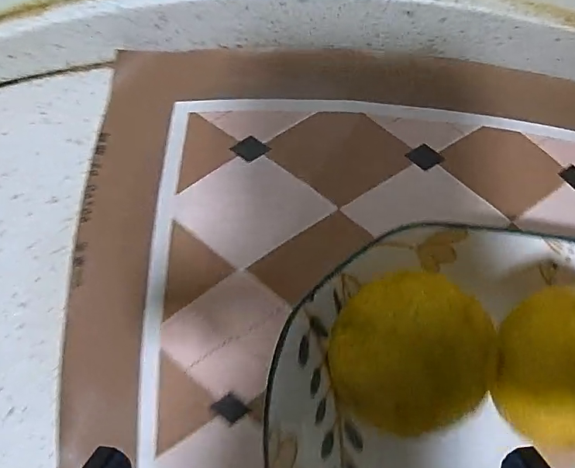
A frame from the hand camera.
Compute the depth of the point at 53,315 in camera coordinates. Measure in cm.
20.5
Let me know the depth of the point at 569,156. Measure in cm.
21.8
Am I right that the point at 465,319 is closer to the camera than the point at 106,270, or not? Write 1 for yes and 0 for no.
1
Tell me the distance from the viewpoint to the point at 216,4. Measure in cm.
21.2
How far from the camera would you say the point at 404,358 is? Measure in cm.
13.4
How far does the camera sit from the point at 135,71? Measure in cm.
24.3
